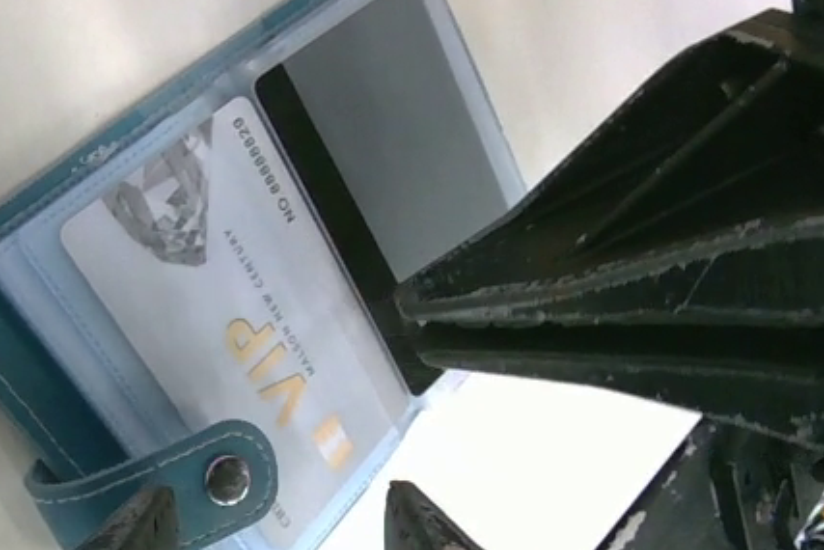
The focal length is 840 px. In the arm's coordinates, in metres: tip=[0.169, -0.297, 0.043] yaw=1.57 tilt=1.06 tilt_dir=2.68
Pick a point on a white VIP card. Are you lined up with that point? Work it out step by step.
White VIP card: at (199, 251)
Where the gripper would land if lowered straight down: (267, 500)
Offset right in the image: about -0.001 m
Offset up in the image: about 0.049 m
Image right, in the arm's axes = (cos(yaw), sin(yaw)) = (cos(1.57), sin(1.57)) = (0.001, 1.000)
Image up, in the arm's axes = (-sin(yaw), cos(yaw)) = (-1.000, 0.001)
Move = offset right * image right + offset up * image up = -0.001 * (0.001, 1.000) + 0.049 * (-1.000, 0.001) = (-0.049, -0.001) m
New position = tip + move = (0.169, -0.297) + (-0.049, -0.001) = (0.120, -0.298) m
Length of the move = sqrt((-0.049)^2 + (-0.001)^2) = 0.049 m
Lined up (within 0.02 m)? 0.049 >= 0.02, so no
